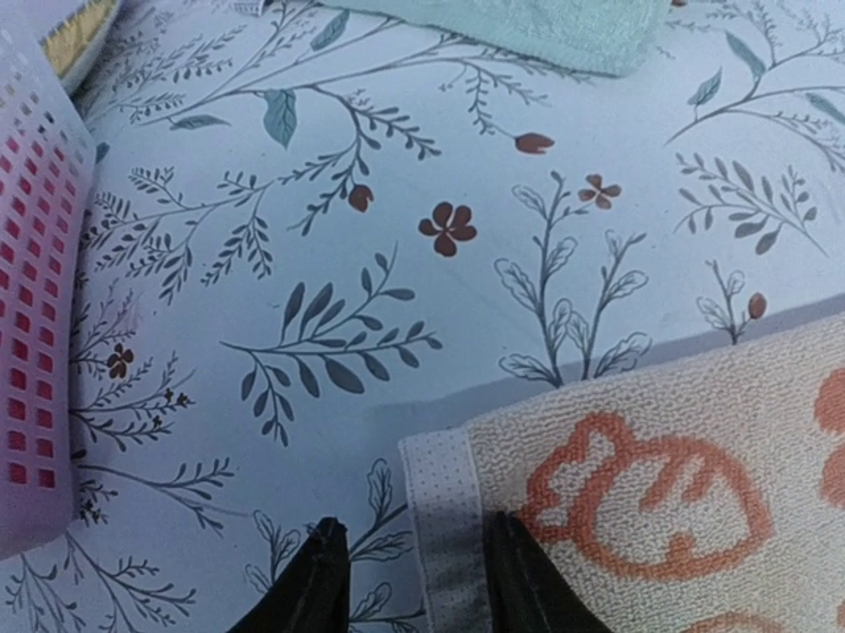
Looking at the image, is the cloth near (679,487) situated on the gripper's left or right?
[A] right [B] left
A

How far must the end effector travel sideways and vertically to aim directly at the green towel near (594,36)?
[A] 6.3 cm to the right, 11.9 cm up [B] 6.3 cm to the right, 11.9 cm down [C] 6.3 cm to the left, 11.9 cm down [D] 6.3 cm to the left, 11.9 cm up
A

Give the along-axis distance from the fingertip plane to the green towel.
[A] 19.6 cm [B] 5.3 cm [C] 2.8 cm [D] 10.2 cm
D

